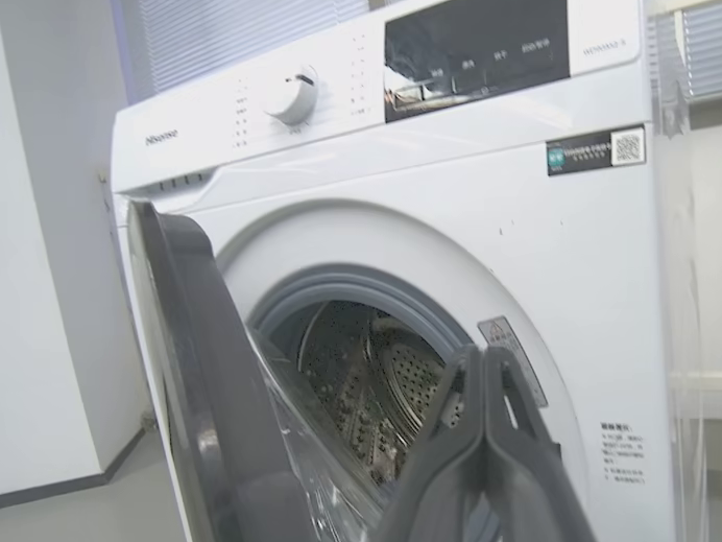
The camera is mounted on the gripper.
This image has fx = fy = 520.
[request] What depth would a depth sensor at the camera report for the door at pixel 217,422?
[reply] About 22.3 cm
[request] As seen in the photo, which lies farther from the camera: pixel 410,80 or pixel 240,440?
[reply] Pixel 410,80
[request] Depth to pixel 230,196, please.
[reply] About 50.3 cm
[request] So how far away from us is pixel 229,488 in this picture?
[reply] About 20.8 cm
[request] Quick one: pixel 705,157 or pixel 643,6, which is farther out from the camera?
[reply] Pixel 705,157
[request] What's the distance to pixel 227,424 from the camera position?
[reply] About 22.4 cm
[request] What is the direct line distance between pixel 410,80 and the door at pixel 217,422?
[reply] About 27.6 cm
